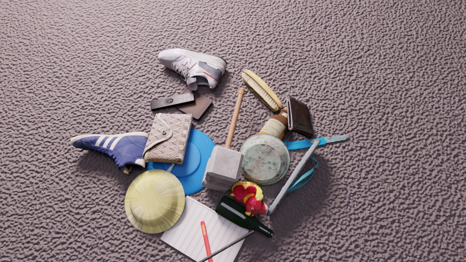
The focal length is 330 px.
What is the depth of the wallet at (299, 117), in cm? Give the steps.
Edge pixels: (288, 95), (311, 137)
Actual size across the view ≈ 15.1 cm
Size in pixels = √((311 - 288)² + (137 - 95)²) = 48 px
Distance = focal length · actual size / size in pixels = 330 · 15.1 / 48 = 103.8 cm
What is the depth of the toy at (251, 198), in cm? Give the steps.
Edge pixels: (237, 181), (264, 214)
Actual size across the view ≈ 12.0 cm
Size in pixels = √((264 - 237)² + (214 - 181)²) = 43 px
Distance = focal length · actual size / size in pixels = 330 · 12.0 / 43 = 92.1 cm
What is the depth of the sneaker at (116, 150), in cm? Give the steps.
Edge pixels: (71, 143), (147, 138)
Actual size across the view ≈ 23.5 cm
Size in pixels = √((147 - 71)² + (143 - 138)²) = 76 px
Distance = focal length · actual size / size in pixels = 330 · 23.5 / 76 = 102.0 cm
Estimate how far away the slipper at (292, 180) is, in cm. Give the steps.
Edge pixels: (318, 139), (267, 215)
Actual size across the view ≈ 26.1 cm
Size in pixels = √((318 - 267)² + (215 - 139)²) = 92 px
Distance = focal length · actual size / size in pixels = 330 · 26.1 / 92 = 93.6 cm
